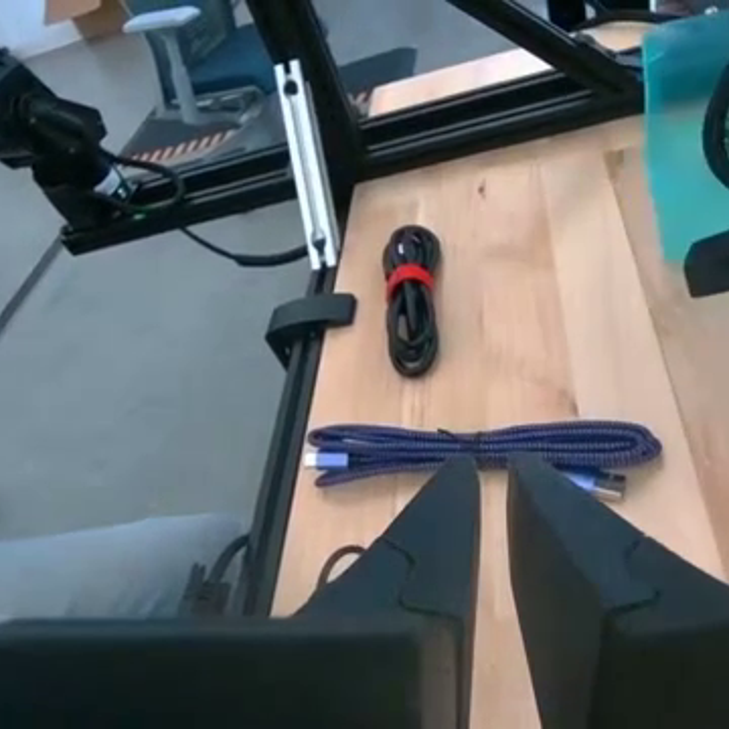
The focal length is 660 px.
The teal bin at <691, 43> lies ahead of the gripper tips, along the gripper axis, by 0.399 m.
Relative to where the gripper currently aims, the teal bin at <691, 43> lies 0.165 m right and 0.107 m up.
